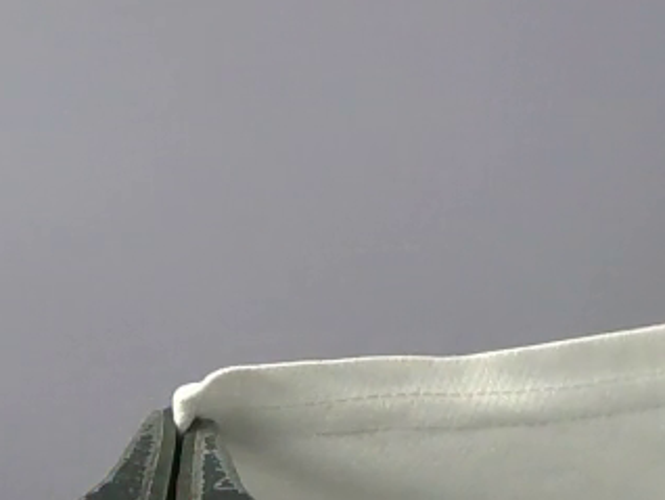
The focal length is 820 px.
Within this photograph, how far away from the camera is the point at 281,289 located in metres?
0.61

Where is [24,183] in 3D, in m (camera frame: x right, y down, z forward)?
(-0.220, -0.048, 0.568)

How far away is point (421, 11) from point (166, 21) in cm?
16.4

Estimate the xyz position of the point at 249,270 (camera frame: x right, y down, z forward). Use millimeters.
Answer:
(-62, 16, 604)

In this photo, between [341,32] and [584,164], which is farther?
[584,164]

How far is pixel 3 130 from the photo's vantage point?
1.821 feet

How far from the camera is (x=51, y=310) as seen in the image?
602mm

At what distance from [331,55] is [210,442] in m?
0.46

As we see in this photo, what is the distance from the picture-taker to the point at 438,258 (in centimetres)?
61.2

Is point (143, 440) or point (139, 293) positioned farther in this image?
point (139, 293)

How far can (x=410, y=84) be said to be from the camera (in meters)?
0.57

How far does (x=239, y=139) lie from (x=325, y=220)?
8.4 cm

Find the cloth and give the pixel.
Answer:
[536, 459]

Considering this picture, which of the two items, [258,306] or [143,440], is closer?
[143,440]

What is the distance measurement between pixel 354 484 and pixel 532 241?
0.47m

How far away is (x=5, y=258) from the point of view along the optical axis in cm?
58.5

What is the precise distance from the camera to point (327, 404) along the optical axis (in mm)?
154

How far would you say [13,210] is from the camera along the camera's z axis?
0.57m
